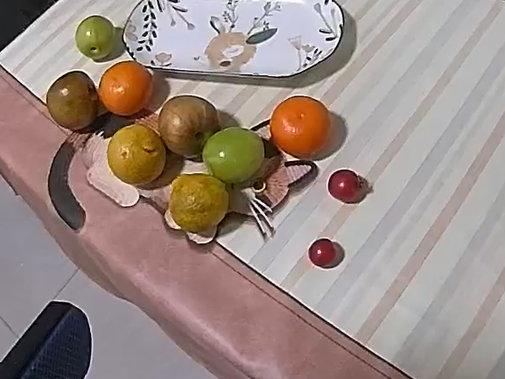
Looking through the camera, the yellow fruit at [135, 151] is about 51.5 centimeters away.
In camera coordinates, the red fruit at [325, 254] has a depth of 48.9 centimeters.
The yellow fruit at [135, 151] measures 6.0 centimeters across.
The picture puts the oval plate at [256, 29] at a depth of 65.5 centimeters.
